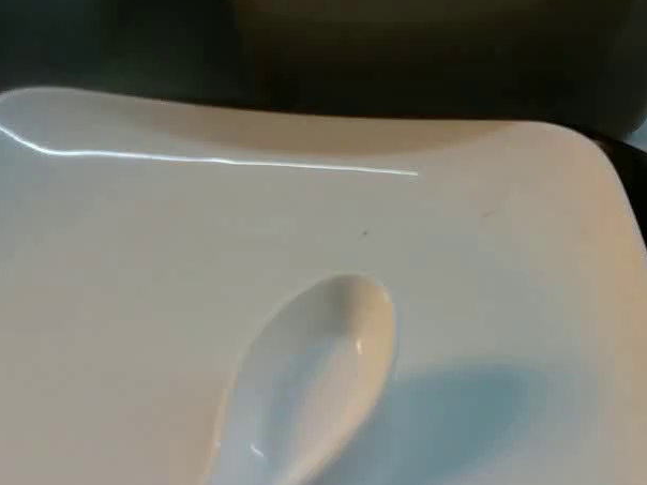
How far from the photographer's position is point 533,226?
34.0 cm

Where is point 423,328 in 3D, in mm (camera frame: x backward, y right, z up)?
(-302, 31, -27)

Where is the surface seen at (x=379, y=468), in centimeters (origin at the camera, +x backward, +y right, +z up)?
(-26.0, 1.5, -6.1)

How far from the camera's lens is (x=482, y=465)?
0.260 m

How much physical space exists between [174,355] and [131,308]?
0.026 metres

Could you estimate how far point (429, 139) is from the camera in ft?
1.209

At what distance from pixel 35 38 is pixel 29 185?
67mm

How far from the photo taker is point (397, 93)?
0.390m

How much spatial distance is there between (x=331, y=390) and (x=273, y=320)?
0.028 m

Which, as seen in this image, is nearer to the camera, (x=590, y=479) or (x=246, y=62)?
(x=590, y=479)

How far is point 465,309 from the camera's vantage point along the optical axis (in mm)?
308

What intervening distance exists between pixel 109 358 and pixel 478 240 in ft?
0.424

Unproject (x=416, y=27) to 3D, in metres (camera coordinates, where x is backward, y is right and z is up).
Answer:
(-0.362, 0.034, 0.079)

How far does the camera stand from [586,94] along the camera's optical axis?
0.386 m

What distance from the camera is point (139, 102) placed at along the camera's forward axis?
371 mm

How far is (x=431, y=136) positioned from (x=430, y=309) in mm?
86

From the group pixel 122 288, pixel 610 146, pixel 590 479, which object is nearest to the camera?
pixel 590 479

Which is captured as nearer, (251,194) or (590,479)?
(590,479)

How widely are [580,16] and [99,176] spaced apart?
0.600 feet

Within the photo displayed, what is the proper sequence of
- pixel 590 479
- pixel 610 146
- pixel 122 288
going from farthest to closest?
pixel 610 146, pixel 122 288, pixel 590 479

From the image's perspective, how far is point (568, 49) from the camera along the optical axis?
1.205 feet

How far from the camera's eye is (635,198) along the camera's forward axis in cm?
34.0
